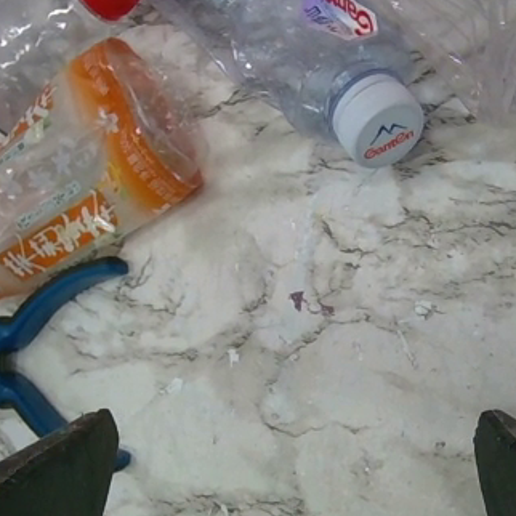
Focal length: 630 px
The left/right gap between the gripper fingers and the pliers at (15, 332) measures 0.17 metres to the left.
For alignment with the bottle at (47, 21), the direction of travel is left.
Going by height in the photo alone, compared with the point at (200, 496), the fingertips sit higher.
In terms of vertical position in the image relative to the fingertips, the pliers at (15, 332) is further up.
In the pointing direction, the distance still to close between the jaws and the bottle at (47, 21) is 0.26 metres.
